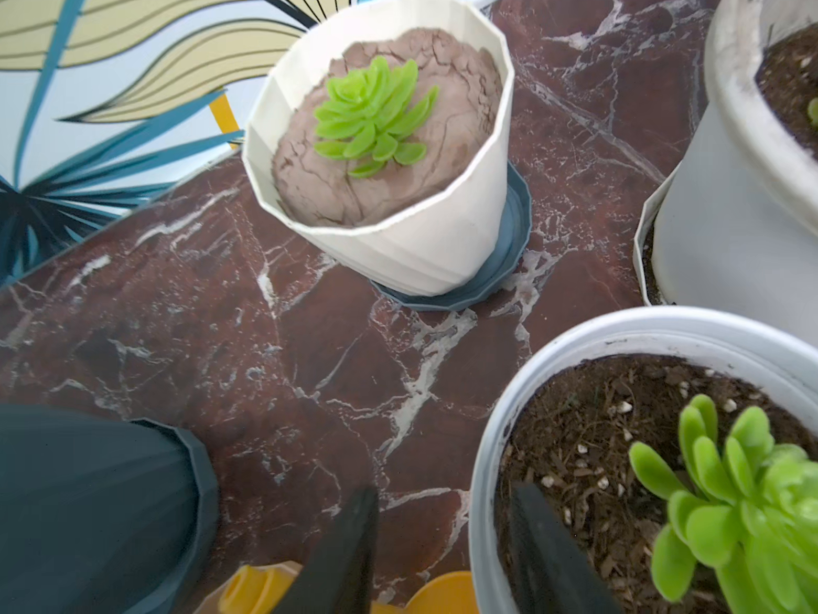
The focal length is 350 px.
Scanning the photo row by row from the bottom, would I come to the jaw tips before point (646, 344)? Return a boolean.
True.
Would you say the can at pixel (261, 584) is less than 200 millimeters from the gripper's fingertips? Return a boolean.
true
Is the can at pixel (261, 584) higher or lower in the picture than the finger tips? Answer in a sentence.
In the picture, the can at pixel (261, 584) appears lower than the finger tips.
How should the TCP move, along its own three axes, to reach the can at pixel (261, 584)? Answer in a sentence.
The fingertips will meet the can at pixel (261, 584) after a gripper-frame move of 0.073 meters left, 0.071 meters down and 0.015 meters forward.
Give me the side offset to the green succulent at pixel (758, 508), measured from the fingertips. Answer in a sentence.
For the fingers to line up with the green succulent at pixel (758, 508), the hand should shift 0.091 meters right.
